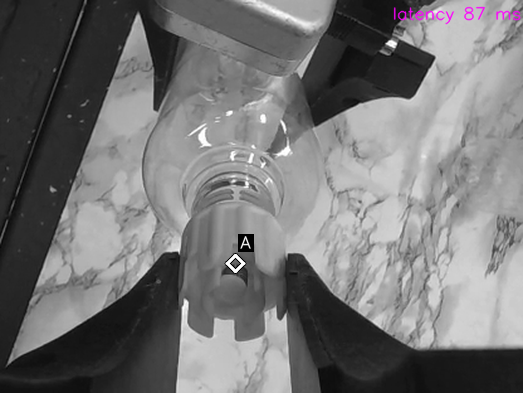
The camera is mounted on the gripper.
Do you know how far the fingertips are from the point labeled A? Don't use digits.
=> One centimetre
